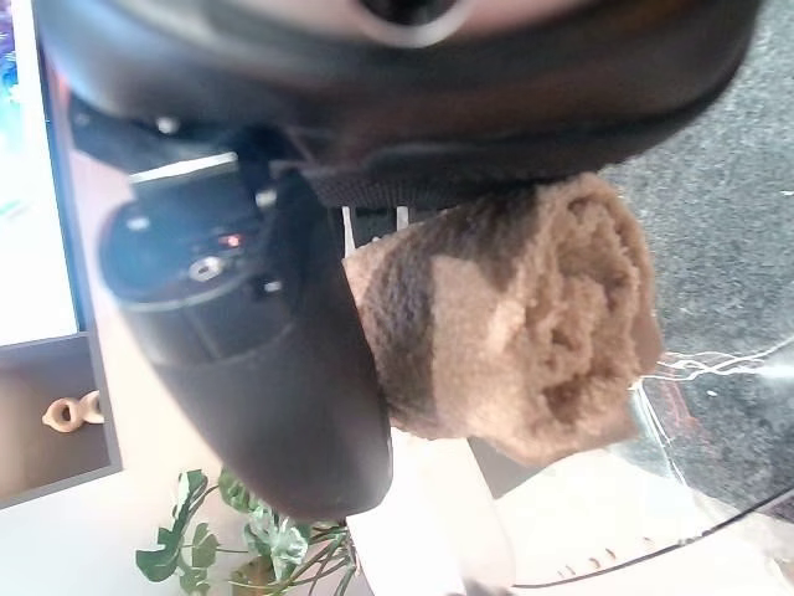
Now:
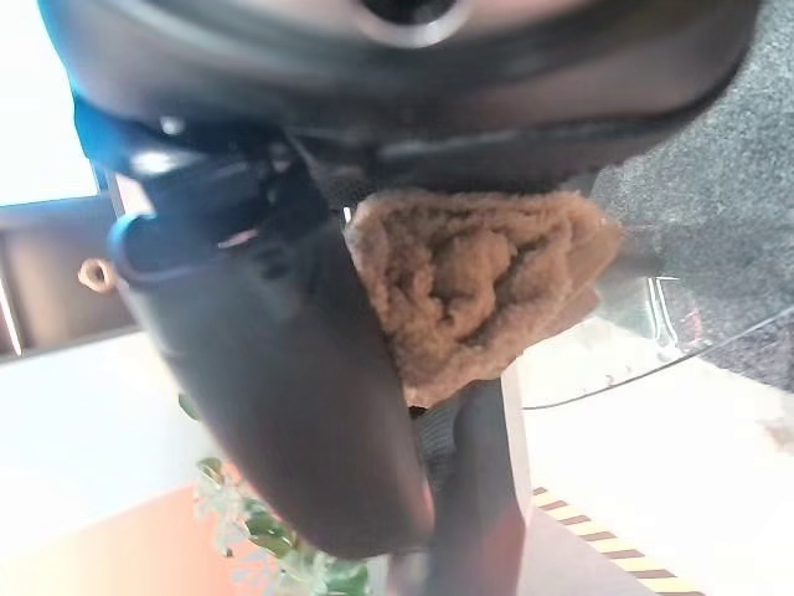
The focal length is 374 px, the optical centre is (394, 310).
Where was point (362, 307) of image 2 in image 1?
on the gripper
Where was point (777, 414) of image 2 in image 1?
[779, 544]
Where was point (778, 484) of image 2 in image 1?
out of view
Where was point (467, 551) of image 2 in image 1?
out of view
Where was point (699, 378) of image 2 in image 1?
[694, 507]
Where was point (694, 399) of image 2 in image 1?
[695, 530]
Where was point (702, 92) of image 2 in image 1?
on the gripper
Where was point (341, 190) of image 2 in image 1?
on the gripper
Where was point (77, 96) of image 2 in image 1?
on the gripper
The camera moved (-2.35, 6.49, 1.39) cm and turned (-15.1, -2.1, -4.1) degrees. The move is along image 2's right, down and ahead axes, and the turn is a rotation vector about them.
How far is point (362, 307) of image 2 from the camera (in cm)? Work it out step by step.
Same point in image 1: it moves with the camera, so can't triangulate
Depth by eye: about 6.6 cm
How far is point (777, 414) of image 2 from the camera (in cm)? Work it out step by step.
Same point in image 1: (779, 544)
Lens distortion: too large to triangulate
Depth by eye: about 48.7 cm
